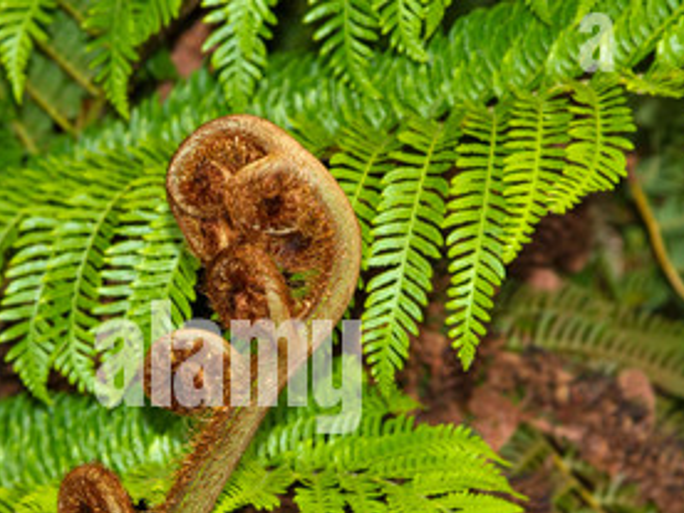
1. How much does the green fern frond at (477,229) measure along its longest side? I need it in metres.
0.151
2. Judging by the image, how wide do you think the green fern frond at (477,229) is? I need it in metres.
0.033
